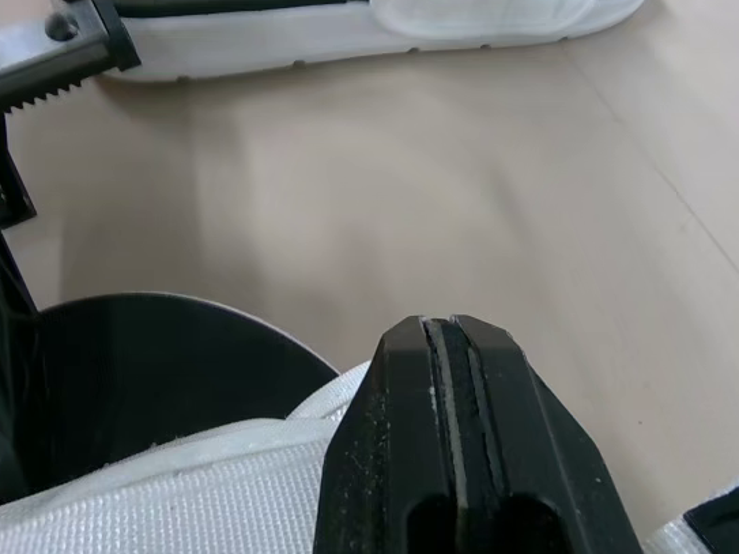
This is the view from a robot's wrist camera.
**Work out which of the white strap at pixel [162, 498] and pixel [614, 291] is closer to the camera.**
white strap at pixel [162, 498]

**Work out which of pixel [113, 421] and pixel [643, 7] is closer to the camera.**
pixel [113, 421]

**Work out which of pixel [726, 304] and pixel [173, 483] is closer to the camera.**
pixel [173, 483]

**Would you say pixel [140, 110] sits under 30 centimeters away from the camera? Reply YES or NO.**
YES

